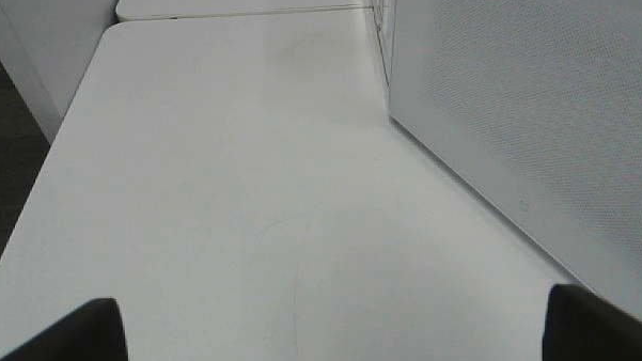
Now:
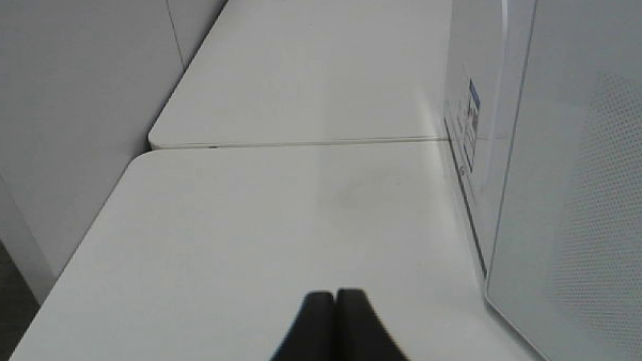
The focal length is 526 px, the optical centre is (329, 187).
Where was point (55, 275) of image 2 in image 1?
[60, 116]
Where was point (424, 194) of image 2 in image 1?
[351, 50]
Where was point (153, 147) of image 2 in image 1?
[120, 20]
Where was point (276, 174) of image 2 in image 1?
[230, 38]
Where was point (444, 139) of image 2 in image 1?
[369, 7]
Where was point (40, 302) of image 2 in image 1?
[49, 141]
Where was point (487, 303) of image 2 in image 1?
[391, 118]
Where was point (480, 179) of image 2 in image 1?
[386, 27]
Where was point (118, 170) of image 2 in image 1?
[95, 37]
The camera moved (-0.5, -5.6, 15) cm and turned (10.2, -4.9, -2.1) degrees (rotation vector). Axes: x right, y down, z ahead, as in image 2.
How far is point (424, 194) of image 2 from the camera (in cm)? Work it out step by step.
Match in image 1: (351, 50)
Lens distortion: small
With the camera's turn undone = (351, 50) rotated by (-10.2, 4.9, 2.1) degrees = (398, 148)
Parallax in y = 148 - 194 = -46 px
Pixels from centre = 148 - 187 = -39 px
Depth = (focal length * move down - pixels from centre * move ahead) / parallax = (526 * (-5.6) - (-39) * 15) / (-46) = (-2945.6 - (-585)) / (-46) = -2360.6 / (-46) = 51.3 cm
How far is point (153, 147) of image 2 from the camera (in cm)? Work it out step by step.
Match in image 1: (120, 20)
Lens distortion: small
With the camera's turn undone = (120, 20) rotated by (-10.2, 4.9, 2.1) degrees = (182, 116)
Parallax in y = 116 - 147 = -31 px
Pixels from centre = 116 - 187 = -71 px
Depth = (focal length * move down - pixels from centre * move ahead) / parallax = (526 * (-5.6) - (-71) * 15) / (-31) = (-2945.6 - (-1065)) / (-31) = -1880.6 / (-31) = 60.7 cm
